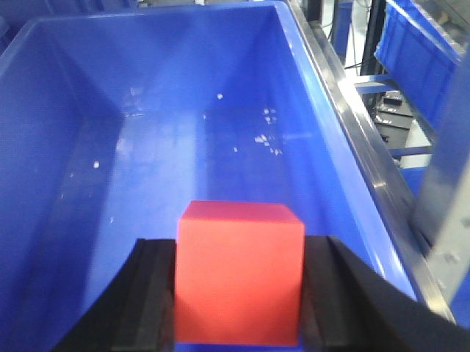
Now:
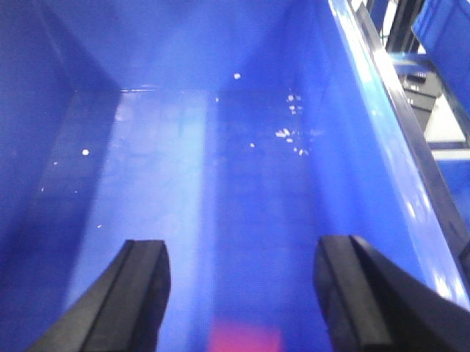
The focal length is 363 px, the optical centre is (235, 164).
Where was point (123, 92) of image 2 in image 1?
[125, 117]
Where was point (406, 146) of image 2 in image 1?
[337, 121]
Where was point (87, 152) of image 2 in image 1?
[97, 165]
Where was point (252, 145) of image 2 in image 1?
[235, 150]
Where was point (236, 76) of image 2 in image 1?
[219, 96]
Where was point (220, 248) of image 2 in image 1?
hidden
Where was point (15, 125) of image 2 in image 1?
[40, 142]
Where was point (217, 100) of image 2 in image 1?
[204, 117]
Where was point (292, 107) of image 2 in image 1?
[268, 118]
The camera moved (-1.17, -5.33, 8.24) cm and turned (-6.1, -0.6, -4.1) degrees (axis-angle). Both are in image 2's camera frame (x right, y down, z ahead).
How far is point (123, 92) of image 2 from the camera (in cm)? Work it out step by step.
Match in image 1: (125, 117)
Lens distortion: small
Corrected for the turn = (125, 117) rotated by (6.1, 0.6, 4.1) degrees = (132, 69)
Disparity in y = 69 - 92 = -23 px
Pixels from centre = 69 - 164 = -95 px
Depth = (focal length * move down - pixels from centre * move ahead) / disparity = (363 * (-5.33) - (-95) * 8.24) / (-23) = (-1934.79 - (-782.8)) / (-23) = -1151.99 / (-23) = 50.1 cm
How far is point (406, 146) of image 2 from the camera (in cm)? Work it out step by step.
Match in image 1: (337, 121)
Lens distortion: small
Corrected for the turn = (337, 121) rotated by (6.1, 0.6, 4.1) degrees = (347, 89)
Disparity in x = 347 - 406 = -59 px
Pixels from centre = 347 - 235 = 112 px
Depth = (focal length * move right - pixels from centre * move ahead) / disparity = (363 * (-1.17) - 112 * 8.24) / (-59) = (-424.71 - 922.88) / (-59) = -1347.59 / (-59) = 22.8 cm
